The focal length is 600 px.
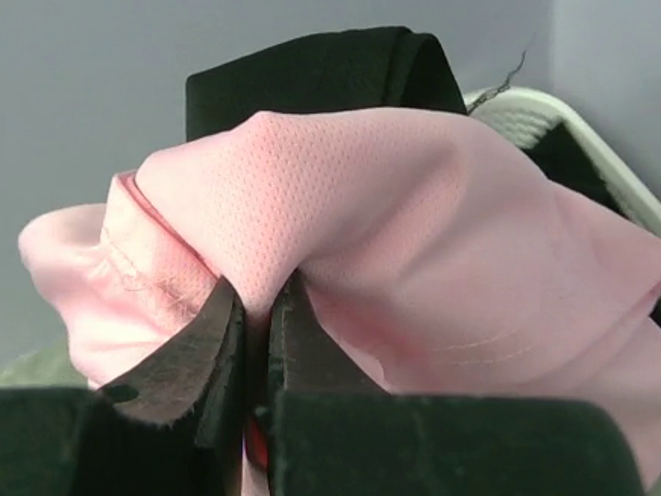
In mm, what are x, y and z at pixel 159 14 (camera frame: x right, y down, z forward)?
(-133, -182, 447)

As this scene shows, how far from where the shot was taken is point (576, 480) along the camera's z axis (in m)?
0.03

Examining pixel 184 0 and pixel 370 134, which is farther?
pixel 184 0

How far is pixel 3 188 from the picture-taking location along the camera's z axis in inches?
20.33

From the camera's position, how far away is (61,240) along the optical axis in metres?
0.15

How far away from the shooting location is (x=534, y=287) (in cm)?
16.5

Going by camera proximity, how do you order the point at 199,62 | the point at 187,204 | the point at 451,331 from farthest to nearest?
the point at 199,62
the point at 451,331
the point at 187,204

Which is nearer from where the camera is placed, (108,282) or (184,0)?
(108,282)

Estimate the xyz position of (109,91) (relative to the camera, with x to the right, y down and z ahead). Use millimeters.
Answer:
(-185, -131, 481)

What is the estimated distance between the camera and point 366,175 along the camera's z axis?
0.435 feet

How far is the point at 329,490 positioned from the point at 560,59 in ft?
2.10

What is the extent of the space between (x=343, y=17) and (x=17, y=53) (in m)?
0.27

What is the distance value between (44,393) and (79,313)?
0.410ft

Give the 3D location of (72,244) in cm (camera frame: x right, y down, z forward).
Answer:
(-6.6, -0.1, 14.9)

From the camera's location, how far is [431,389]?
15.8 centimetres

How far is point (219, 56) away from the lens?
19.39 inches

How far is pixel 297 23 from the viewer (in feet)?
1.62

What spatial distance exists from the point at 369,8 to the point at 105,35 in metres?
0.22

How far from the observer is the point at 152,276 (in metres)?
0.14

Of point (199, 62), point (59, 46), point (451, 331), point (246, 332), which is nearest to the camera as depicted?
point (246, 332)

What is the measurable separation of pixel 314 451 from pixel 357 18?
52.4 cm

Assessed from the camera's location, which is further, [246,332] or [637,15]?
[637,15]

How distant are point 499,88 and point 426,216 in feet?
1.69
